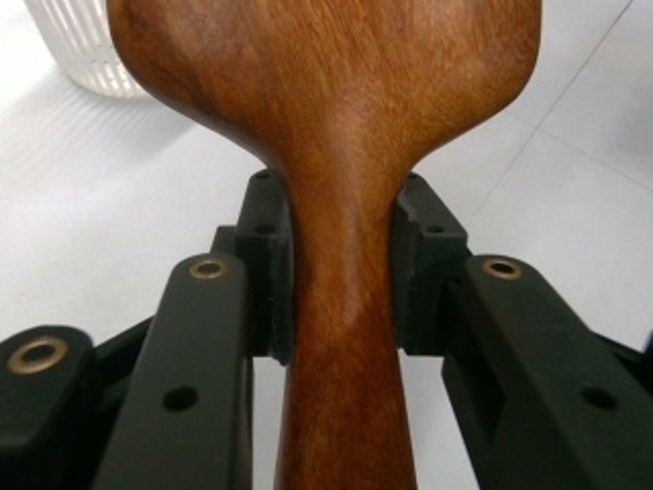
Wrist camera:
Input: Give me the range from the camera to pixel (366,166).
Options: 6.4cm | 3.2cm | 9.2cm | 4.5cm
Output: 9.2cm
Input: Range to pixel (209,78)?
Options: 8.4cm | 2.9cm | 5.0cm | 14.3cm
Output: 8.4cm
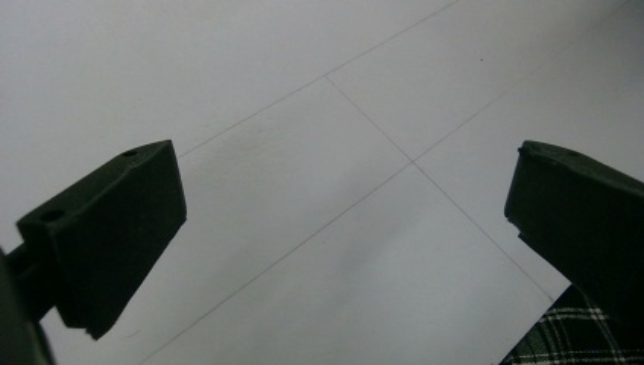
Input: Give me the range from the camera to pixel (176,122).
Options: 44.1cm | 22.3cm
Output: 22.3cm
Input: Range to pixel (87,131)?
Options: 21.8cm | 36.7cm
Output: 21.8cm
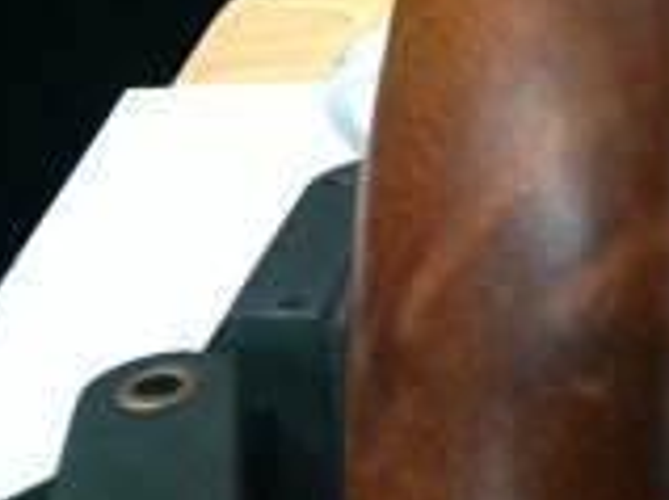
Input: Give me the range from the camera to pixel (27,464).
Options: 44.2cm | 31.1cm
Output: 44.2cm
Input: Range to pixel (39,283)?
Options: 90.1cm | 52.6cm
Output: 52.6cm
